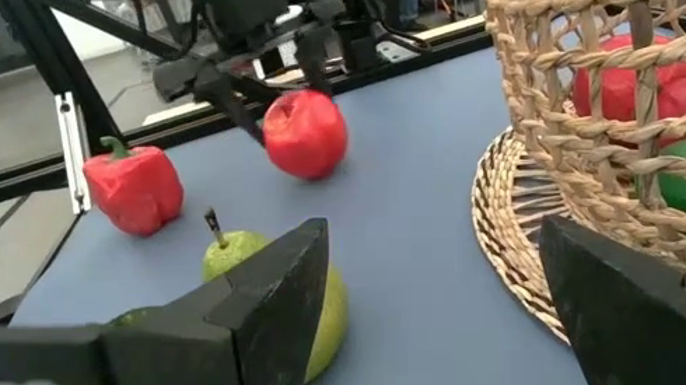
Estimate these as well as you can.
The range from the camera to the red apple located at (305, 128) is 386 millimeters.
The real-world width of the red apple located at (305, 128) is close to 72 millimeters.
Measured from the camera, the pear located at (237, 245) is 211 millimeters away.
